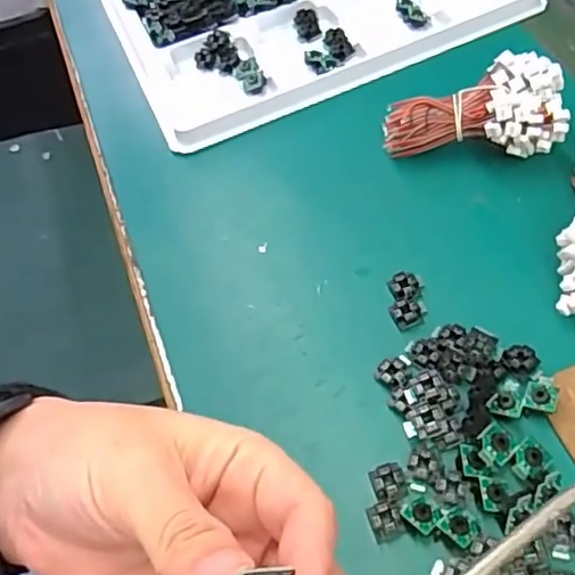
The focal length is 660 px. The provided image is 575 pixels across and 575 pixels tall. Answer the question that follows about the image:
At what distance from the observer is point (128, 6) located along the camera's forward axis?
1.643 feet

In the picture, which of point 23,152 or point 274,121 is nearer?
point 274,121

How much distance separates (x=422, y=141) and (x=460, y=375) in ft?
0.477

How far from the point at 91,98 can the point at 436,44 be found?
25.1 centimetres

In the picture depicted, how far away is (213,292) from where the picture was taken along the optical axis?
37.3cm

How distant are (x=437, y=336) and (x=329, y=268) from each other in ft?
0.243

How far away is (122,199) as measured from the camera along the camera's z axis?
0.421 metres

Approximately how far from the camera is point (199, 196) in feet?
1.347

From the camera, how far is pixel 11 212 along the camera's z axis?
840mm

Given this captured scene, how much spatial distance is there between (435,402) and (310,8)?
0.318m

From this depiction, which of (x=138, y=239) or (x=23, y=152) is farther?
(x=23, y=152)

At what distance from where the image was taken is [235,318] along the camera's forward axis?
14.30 inches

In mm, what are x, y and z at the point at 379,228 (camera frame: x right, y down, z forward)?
(54, -35, 376)

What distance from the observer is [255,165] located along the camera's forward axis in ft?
1.356

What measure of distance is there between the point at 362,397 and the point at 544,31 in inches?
11.82

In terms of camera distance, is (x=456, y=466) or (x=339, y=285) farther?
(x=339, y=285)

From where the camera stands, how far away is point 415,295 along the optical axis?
34.4 centimetres

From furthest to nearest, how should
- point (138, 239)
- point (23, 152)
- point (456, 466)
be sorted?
point (23, 152) → point (138, 239) → point (456, 466)

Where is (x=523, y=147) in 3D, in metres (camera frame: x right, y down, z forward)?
(0.136, -0.081, 0.365)

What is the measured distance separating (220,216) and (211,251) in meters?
0.025

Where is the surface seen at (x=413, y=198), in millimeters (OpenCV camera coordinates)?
(75, -53, 382)

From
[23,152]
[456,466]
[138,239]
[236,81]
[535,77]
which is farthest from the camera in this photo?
[23,152]

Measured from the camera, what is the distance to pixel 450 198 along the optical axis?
1.233 feet
